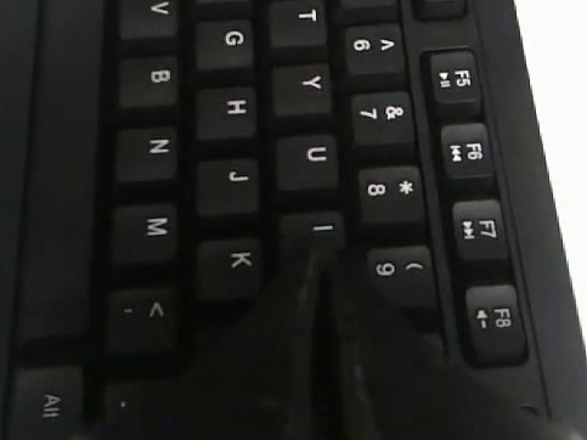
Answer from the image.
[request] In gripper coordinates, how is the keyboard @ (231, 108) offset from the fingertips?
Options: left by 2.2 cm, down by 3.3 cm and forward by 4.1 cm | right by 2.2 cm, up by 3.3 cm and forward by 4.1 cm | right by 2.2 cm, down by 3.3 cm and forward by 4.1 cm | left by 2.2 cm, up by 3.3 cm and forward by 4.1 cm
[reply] left by 2.2 cm, up by 3.3 cm and forward by 4.1 cm
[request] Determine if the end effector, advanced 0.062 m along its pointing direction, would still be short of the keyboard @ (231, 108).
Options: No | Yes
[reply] No
